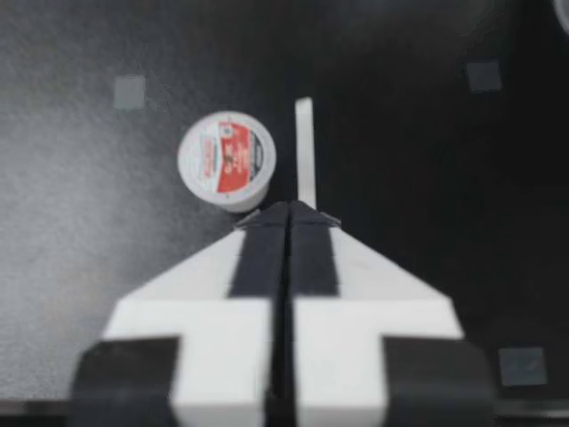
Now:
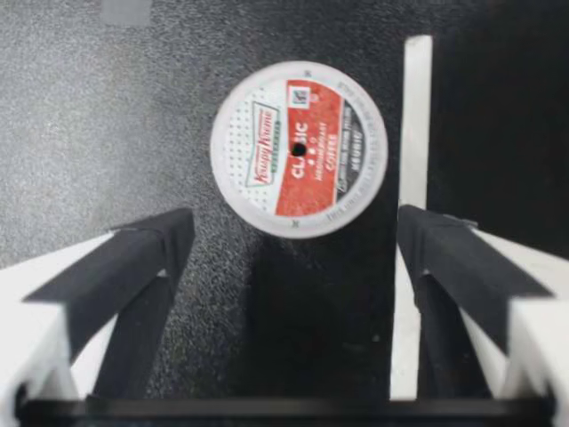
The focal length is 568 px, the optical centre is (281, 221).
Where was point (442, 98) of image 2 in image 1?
[318, 132]
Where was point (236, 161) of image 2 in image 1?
[192, 167]
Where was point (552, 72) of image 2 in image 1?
[382, 111]
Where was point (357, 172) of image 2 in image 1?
[260, 167]
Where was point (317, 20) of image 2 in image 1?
[242, 95]
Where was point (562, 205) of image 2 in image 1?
[396, 186]
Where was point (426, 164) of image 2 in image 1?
[312, 170]
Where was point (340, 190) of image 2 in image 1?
[251, 176]
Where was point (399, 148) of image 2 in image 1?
[295, 162]
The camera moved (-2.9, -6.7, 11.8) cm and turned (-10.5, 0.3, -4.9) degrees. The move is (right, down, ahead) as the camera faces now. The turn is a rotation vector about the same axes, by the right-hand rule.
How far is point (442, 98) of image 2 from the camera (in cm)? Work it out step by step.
In image 1: (318, 132)
Lens distortion: small
Without the rotation = (318, 132) rotated by (10.5, -0.3, 4.9) degrees = (329, 25)
Shift in x = 329 - 442 = -113 px
Pixels from centre = 329 - 281 = 48 px
Depth = (focal length × move right - pixels from centre × move ahead) / shift = (568 × (-2.9) - 48 × 11.8) / (-113) = (-1647.2 - 566.4) / (-113) = -2213.6 / (-113) = 19.6 cm
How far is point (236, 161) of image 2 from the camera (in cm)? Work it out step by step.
In image 1: (192, 167)
Lens distortion: small
Without the rotation = (192, 167) rotated by (10.5, -0.3, 4.9) degrees = (195, 51)
Shift in y = 51 - 161 = -110 px
Pixels from centre = 51 - 221 = -170 px
Depth = (focal length × move down - pixels from centre × move ahead) / shift = (568 × (-6.7) - (-170) × 11.8) / (-110) = (-3805.6 - (-2006)) / (-110) = -1799.6 / (-110) = 16.4 cm
